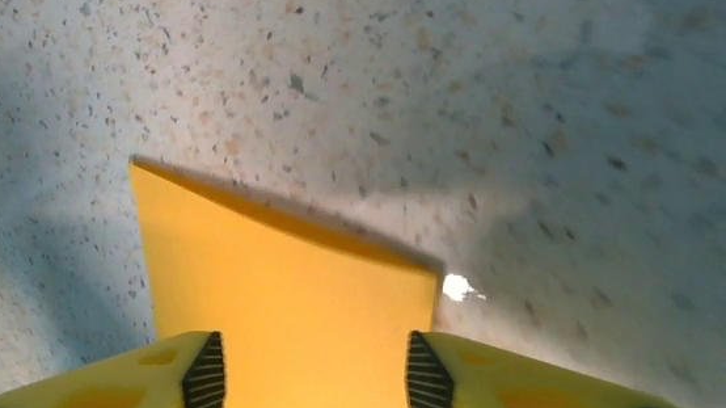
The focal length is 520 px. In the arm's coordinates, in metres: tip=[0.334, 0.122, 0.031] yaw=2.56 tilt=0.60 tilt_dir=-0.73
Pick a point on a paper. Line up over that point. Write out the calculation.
Paper: at (294, 291)
Spot straight below the gripper: (379, 288)
Error right in the picture ≈ -0.024 m
Error up in the picture ≈ -0.010 m
Picture right, in the arm's axes = (cos(yaw), sin(yaw)) = (cos(2.56), sin(2.56)) = (-0.836, 0.549)
Picture up, in the arm's axes = (-sin(yaw), cos(yaw)) = (-0.549, -0.836)
Move = error right × picture right + error up × picture up = -0.024 × (-0.836, 0.549) + (-0.010) × (-0.549, -0.836) = (0.026, -0.005) m
Goal = tip + move = (0.334, 0.122) + (0.026, -0.005) = (0.360, 0.117) m
Length of the move = √(0.026² + (-0.005)²) = 0.026 m
Lined up to begin with (within 0.02 m)? 0.026 ≥ 0.02, so no
